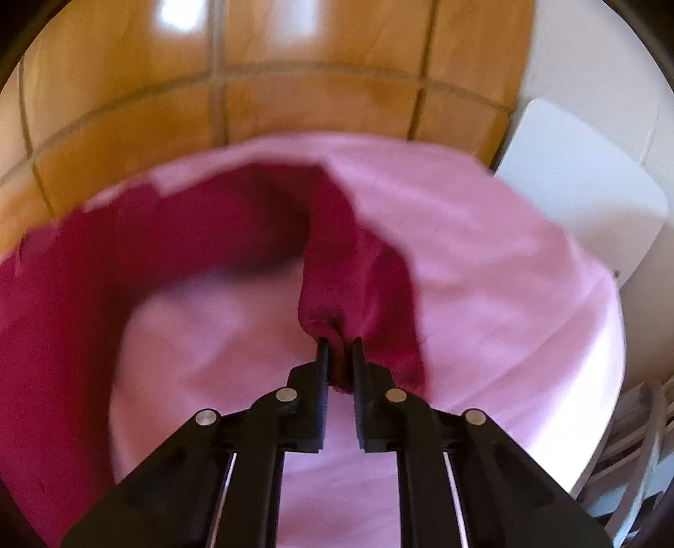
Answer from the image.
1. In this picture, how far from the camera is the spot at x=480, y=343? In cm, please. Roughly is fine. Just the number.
18
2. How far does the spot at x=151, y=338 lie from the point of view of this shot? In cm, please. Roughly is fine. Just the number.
15
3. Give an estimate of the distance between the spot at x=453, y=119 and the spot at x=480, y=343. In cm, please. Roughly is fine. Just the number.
52
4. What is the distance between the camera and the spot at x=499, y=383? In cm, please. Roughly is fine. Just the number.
15
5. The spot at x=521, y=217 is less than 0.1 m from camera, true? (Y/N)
N
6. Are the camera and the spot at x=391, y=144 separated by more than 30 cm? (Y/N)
Y
